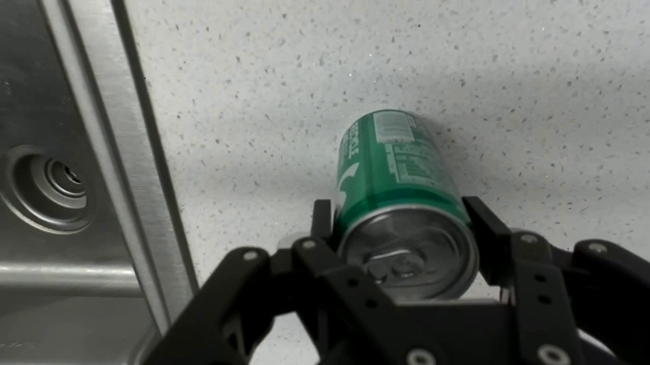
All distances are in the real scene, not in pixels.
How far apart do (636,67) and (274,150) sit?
0.208m

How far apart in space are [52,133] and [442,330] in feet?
1.461

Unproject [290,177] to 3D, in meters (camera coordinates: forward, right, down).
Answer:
(0.245, -0.025, 0.000)

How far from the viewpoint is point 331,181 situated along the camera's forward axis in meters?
0.244

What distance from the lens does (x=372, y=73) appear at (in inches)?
8.28

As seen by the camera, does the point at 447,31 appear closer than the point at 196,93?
Yes

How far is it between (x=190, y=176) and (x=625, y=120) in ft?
0.880

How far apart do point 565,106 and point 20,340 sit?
557 mm

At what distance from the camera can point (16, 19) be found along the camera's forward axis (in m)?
0.335

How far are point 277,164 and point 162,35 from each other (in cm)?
9.9

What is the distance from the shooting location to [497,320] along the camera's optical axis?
8.9 centimetres

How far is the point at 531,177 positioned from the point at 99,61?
27.0cm

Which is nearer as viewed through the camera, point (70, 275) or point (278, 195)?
point (278, 195)

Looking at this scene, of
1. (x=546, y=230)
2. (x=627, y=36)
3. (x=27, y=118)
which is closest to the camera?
(x=627, y=36)

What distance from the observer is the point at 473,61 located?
204 mm

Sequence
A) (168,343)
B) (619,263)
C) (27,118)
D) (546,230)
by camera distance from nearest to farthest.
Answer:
(168,343) → (619,263) → (546,230) → (27,118)

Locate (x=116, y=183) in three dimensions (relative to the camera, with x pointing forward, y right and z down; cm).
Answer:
(25.7, -14.7, 0.4)

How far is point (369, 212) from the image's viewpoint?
0.134m

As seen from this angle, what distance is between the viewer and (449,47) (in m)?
0.201

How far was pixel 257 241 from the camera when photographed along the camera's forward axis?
10.65 inches

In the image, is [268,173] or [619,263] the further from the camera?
[268,173]

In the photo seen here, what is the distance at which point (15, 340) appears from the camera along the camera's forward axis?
0.408 m

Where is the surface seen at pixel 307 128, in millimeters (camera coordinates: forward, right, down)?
(228, -13, -31)
